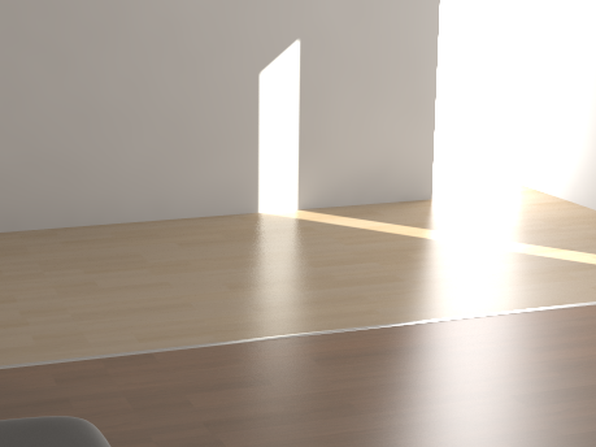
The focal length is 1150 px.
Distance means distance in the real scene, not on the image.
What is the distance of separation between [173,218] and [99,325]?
1.80 metres

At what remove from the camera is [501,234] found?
593 cm

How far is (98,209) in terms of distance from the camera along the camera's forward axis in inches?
235

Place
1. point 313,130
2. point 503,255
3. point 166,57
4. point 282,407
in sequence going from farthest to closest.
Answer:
point 313,130, point 166,57, point 503,255, point 282,407

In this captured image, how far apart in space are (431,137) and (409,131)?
146mm

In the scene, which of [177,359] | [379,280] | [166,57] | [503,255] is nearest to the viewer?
[177,359]

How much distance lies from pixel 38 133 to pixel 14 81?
0.95 feet

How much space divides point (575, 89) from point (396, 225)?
136 centimetres

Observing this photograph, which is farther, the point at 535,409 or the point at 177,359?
the point at 177,359

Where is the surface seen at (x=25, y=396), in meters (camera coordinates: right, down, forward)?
(-0.89, 0.57, 3.68)

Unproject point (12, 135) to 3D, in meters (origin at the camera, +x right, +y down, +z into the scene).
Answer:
(-1.45, -0.44, 5.72)

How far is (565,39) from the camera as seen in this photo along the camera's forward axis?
21.7 feet

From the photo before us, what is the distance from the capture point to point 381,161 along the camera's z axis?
654cm

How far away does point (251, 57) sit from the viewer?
6116mm

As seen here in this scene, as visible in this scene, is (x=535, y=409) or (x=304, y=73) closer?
(x=535, y=409)

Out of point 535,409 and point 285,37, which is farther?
point 285,37

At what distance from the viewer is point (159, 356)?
13.4ft

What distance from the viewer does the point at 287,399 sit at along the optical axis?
373 centimetres

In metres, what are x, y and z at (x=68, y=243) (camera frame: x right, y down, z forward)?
(-1.13, 0.10, 5.61)

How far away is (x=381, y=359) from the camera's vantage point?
412 centimetres

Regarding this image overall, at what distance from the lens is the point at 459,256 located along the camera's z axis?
5.50 meters

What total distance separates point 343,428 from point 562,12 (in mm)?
3828

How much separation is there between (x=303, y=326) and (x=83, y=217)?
194 cm
